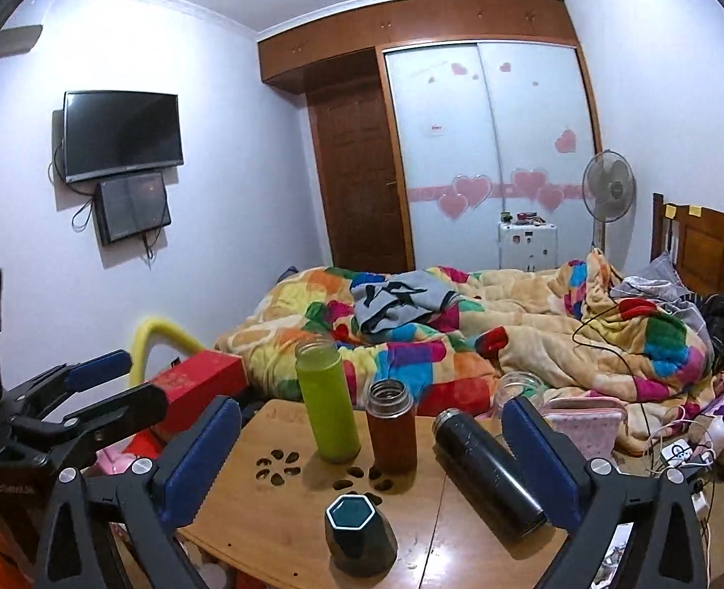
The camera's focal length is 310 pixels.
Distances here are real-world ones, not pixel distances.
Tell me the distance between pixel (156, 201) and pixel (192, 72).
=> 0.94 m
Tell me how far into the scene pixel (156, 201) sits, measured from the camera.
=> 1.22 m
Is pixel (222, 343) nearer the camera than pixel (242, 136), or is it the reverse?
=> pixel (222, 343)
Is pixel (194, 369) located more distant from the camera compared to pixel (192, 72)?
=> no
Less than 0.74 m from the camera: is that where pixel (432, 95) is?
=> no
